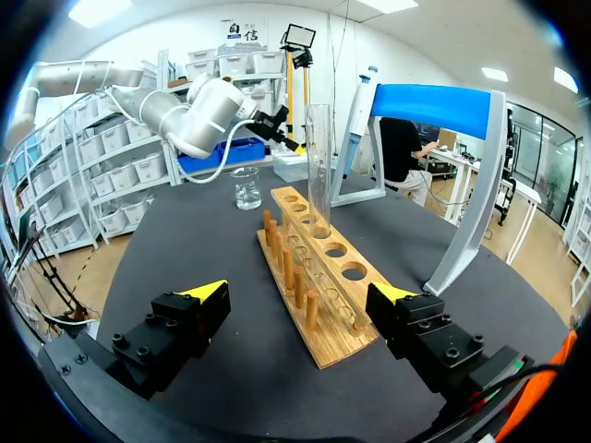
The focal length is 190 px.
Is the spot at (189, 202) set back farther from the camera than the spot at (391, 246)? Yes.
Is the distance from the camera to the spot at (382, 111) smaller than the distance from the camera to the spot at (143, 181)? Yes.
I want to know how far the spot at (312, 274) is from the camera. 23.9 centimetres.
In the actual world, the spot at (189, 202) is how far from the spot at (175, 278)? 29.3 centimetres.
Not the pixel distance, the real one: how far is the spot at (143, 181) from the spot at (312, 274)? 196.7 centimetres.
